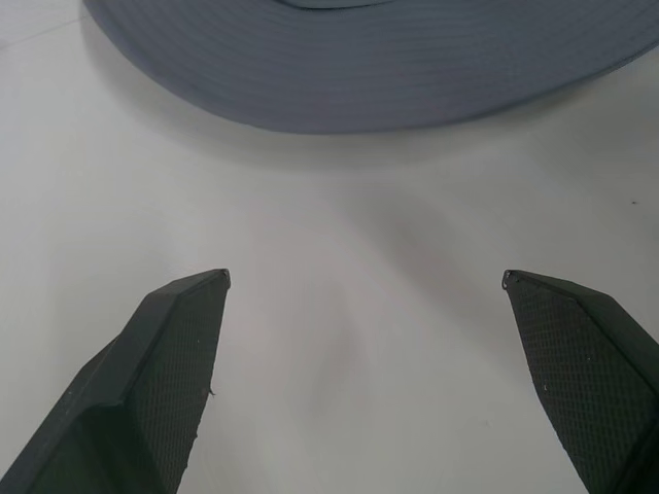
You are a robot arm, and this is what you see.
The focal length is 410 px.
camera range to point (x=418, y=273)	0.17 meters
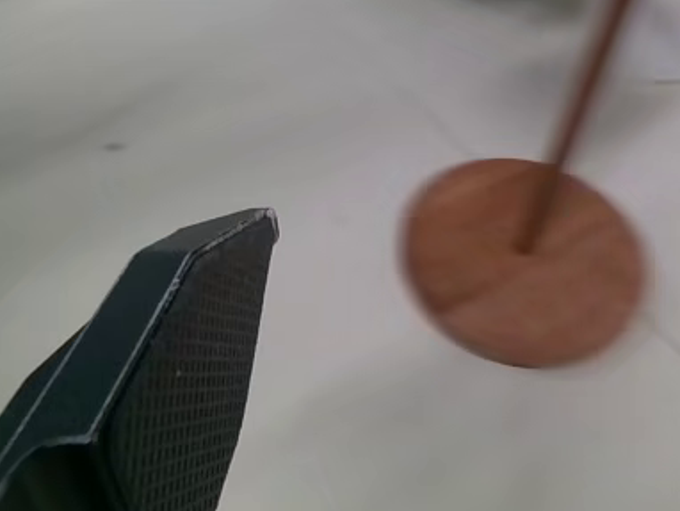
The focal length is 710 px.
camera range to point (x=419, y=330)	0.33 meters
